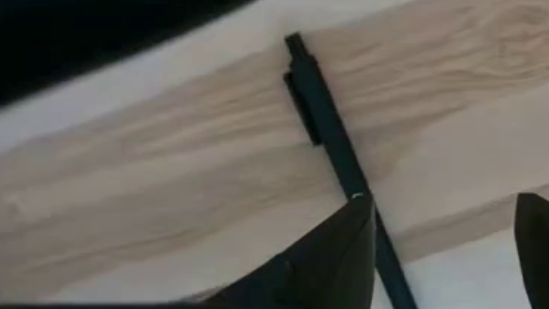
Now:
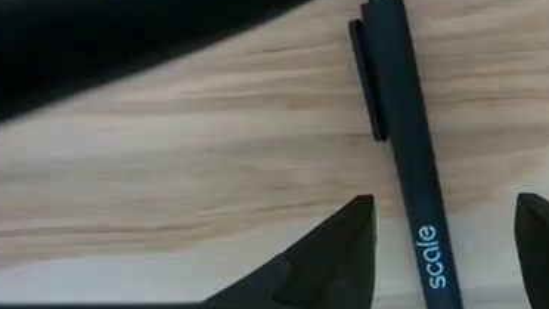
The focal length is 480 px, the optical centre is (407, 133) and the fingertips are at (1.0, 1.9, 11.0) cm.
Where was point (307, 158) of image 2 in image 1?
[269, 166]
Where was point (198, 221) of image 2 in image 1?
[199, 224]
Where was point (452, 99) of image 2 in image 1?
[357, 110]
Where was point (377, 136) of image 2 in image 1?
[314, 142]
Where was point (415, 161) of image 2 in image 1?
[342, 155]
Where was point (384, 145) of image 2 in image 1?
[319, 148]
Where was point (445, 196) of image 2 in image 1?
[365, 174]
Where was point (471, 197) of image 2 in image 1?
[381, 171]
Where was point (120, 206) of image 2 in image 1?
[142, 224]
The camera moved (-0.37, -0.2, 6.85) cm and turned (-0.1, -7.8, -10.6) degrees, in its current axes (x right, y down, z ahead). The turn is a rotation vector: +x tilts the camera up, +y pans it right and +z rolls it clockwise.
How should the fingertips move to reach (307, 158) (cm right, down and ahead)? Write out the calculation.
Same point in image 1: (269, 166)
Lens distortion: small
Corrected for the turn = (269, 166) rotated by (0.1, 7.8, 10.6) degrees = (334, 145)
Shift in x = 334 - 307 = 27 px
Pixels from centre = 334 - 407 = -73 px
Depth = (focal length * move right - pixels from centre * move ahead) / shift = (480 * (-0.37) - (-73) * 6.85) / 27 = (-177.6 - (-500.05)) / 27 = 322.45 / 27 = 11.9 cm
Right of the camera = (x - centre x) * depth / focal length = (307 - 407) * 11.9 / 480 = -2.5 cm
Down from the camera = (y - centre y) * depth / focal length = (158 - 133) * 11.9 / 480 = 0.6 cm
Offset = (right, down, depth) - fingertips = (-2.5, 0.6, 11.9) - (1.0, 1.9, 11.0) = (-3.5, -1.3, 0.9) cm
Would the fingertips close on that exact spot? maybe
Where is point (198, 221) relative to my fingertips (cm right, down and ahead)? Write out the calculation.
Same point in image 1: (199, 224)
Lens distortion: small
Corrected for the turn = (199, 224) rotated by (0.1, 7.8, 10.6) degrees = (260, 187)
Shift in x = 260 - 198 = 62 px
Pixels from centre = 260 - 407 = -147 px
Depth = (focal length * move right - pixels from centre * move ahead) / shift = (480 * (-0.37) - (-147) * 6.85) / 62 = (-177.6 - (-1006.95)) / 62 = 829.35 / 62 = 13.4 cm
Right of the camera = (x - centre x) * depth / focal length = (198 - 407) * 13.4 / 480 = -5.8 cm
Down from the camera = (y - centre y) * depth / focal length = (221 - 133) * 13.4 / 480 = 2.5 cm
Offset = (right, down, depth) - fingertips = (-5.8, 2.5, 13.4) - (1.0, 1.9, 11.0) = (-6.8, 0.6, 2.4) cm
Would the fingertips close on that exact spot? no
